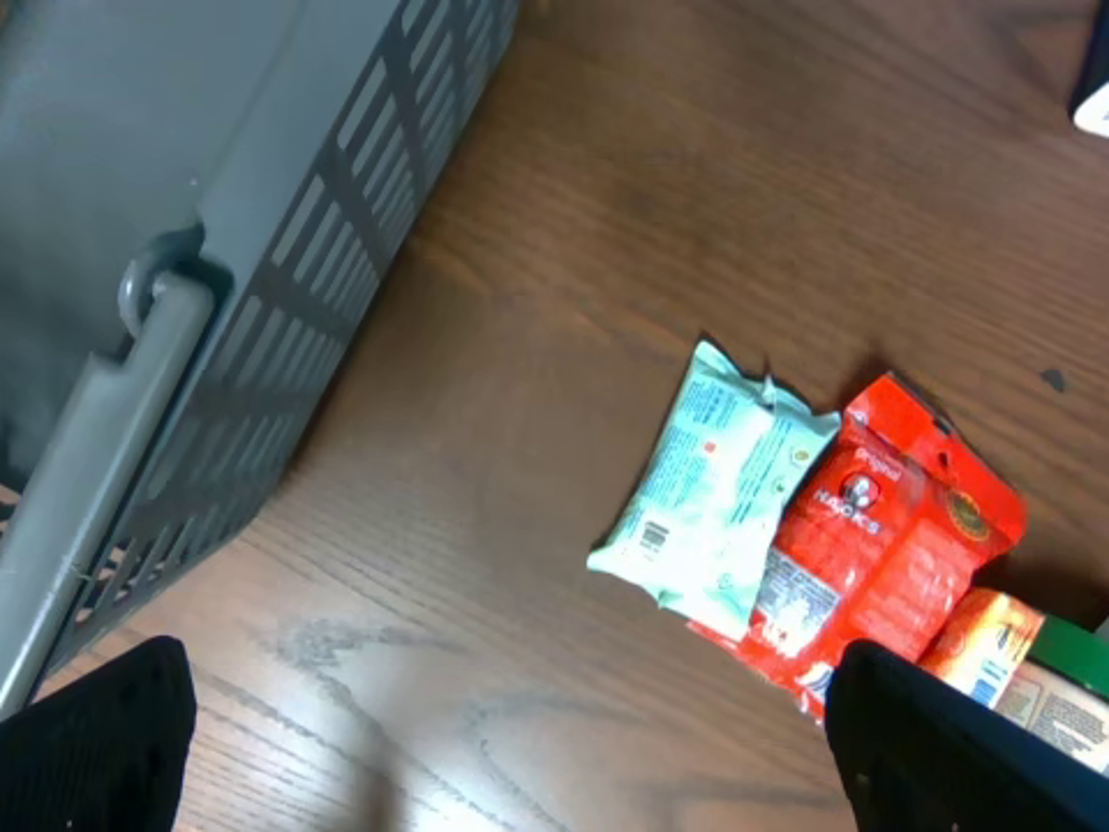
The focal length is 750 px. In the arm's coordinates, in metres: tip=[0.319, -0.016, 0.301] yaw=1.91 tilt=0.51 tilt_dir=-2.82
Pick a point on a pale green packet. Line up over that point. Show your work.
Pale green packet: at (742, 440)
Where the gripper would land: (494, 511)
Error right in the image ≈ 0.125 m
Error up in the image ≈ 0.039 m
Image right, in the arm's axes = (cos(yaw), sin(yaw)) = (cos(1.91), sin(1.91)) = (-0.333, 0.943)
Image up, in the arm's axes = (-sin(yaw), cos(yaw)) = (-0.943, -0.333)
Move = error right × image right + error up × image up = 0.125 × (-0.333, 0.943) + 0.039 × (-0.943, -0.333) = (-0.078, 0.105) m
Target = tip + move = (0.319, -0.016) + (-0.078, 0.105) = (0.241, 0.089) m
Distance to move = √((-0.078)² + 0.105²) = 0.131 m
Lined up before moving (within 0.02 m)? 0.131 ≥ 0.02, so no
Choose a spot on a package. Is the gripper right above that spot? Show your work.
Package: at (902, 511)
Where the gripper would land: (494, 511)
Error right in the image ≈ 0.200 m
Error up in the image ≈ 0.005 m
Image right, in the arm's axes = (cos(yaw), sin(yaw)) = (cos(1.91), sin(1.91)) = (-0.333, 0.943)
Image up, in the arm's axes = (-sin(yaw), cos(yaw)) = (-0.943, -0.333)
Move = error right × image right + error up × image up = 0.200 × (-0.333, 0.943) + 0.005 × (-0.943, -0.333) = (-0.071, 0.187) m
Target = tip + move = (0.319, -0.016) + (-0.071, 0.187) = (0.248, 0.171) m
Distance to move = √((-0.071)² + 0.187²) = 0.200 m
Lined up (within 0.02 m)? 0.200 ≥ 0.02, so no
